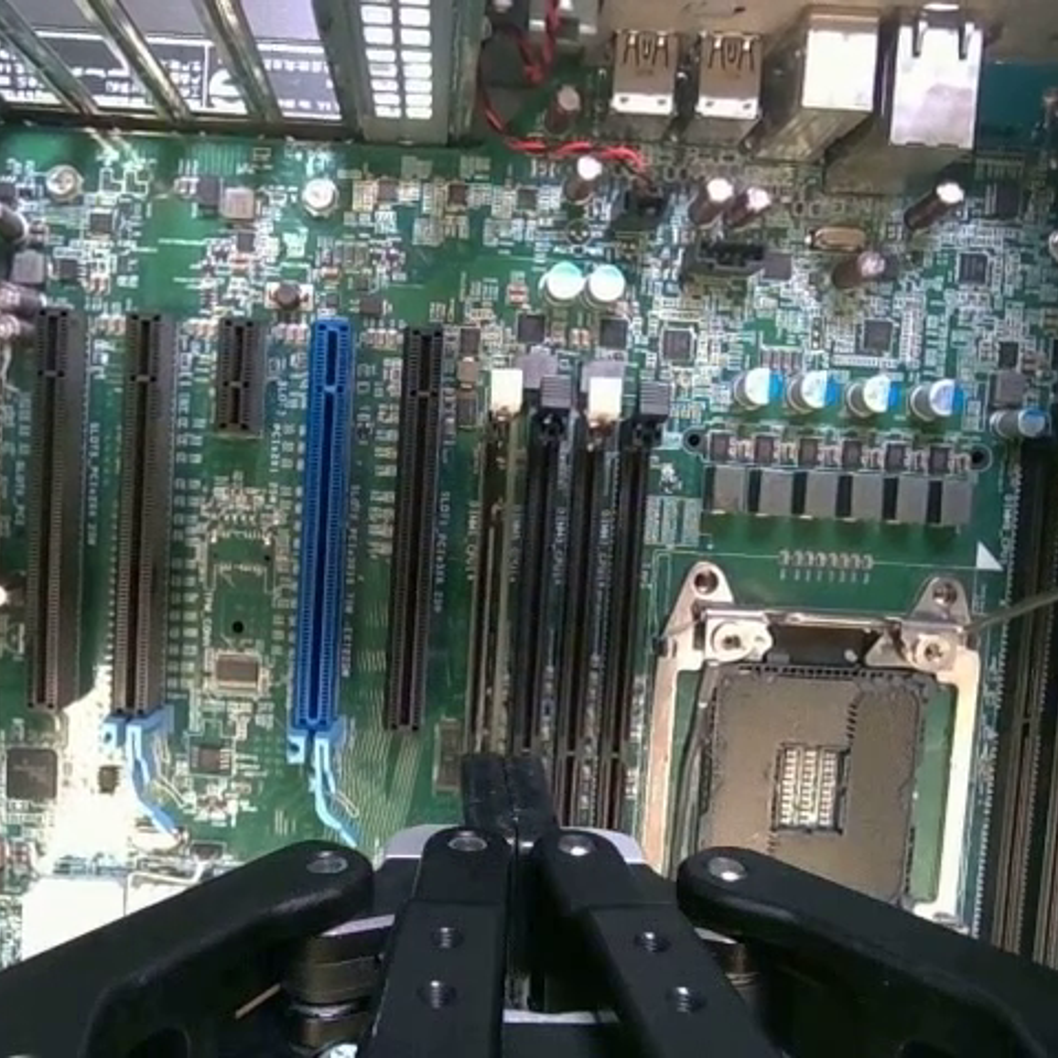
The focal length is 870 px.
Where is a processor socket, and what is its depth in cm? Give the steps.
Pixel: (816, 772)
Endpoints: (651, 723), (974, 751)
Apparent size = √((974 − 651)² + (751 − 723)²) = 324 px
Real size ≈ 7.7 cm
Distance from the camera = focal length × real size ÷ apparent size = 870 × 7.7 ÷ 324 = 20.7 cm
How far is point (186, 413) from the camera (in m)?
0.197
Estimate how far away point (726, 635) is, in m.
0.195
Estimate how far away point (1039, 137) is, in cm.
19.4
